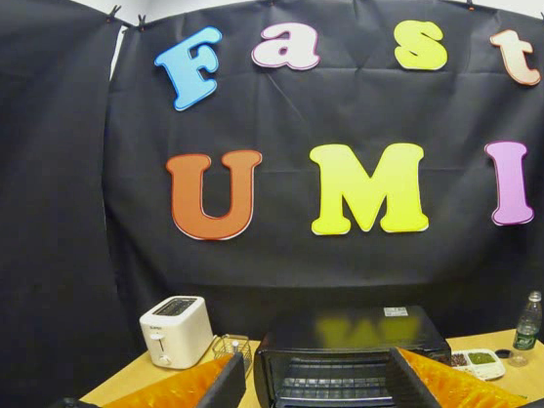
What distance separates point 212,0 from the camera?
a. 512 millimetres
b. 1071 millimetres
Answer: b.
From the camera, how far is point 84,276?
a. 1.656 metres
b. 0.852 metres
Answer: b.
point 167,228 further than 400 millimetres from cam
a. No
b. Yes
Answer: b.
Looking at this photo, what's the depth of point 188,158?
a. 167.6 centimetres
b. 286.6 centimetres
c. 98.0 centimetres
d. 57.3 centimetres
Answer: c.
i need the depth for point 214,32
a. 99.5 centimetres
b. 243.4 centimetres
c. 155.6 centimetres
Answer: a.
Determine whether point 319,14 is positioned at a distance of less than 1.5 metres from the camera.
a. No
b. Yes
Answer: b.
